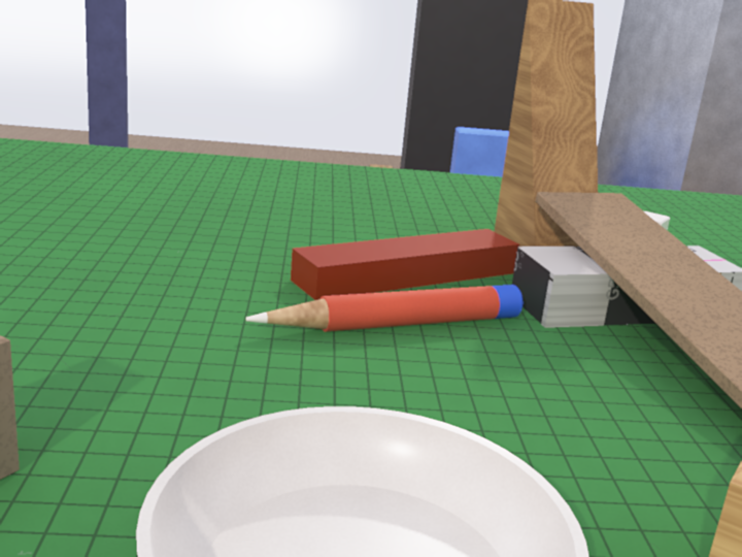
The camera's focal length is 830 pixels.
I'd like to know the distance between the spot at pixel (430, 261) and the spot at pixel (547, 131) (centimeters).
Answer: 10.8
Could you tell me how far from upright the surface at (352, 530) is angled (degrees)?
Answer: 90
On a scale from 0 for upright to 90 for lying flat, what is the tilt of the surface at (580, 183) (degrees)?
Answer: 21
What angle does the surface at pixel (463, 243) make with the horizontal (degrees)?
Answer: 0
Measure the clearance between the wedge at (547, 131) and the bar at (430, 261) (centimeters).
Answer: 1.8
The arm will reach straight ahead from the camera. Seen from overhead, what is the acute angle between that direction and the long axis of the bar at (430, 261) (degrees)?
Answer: 58
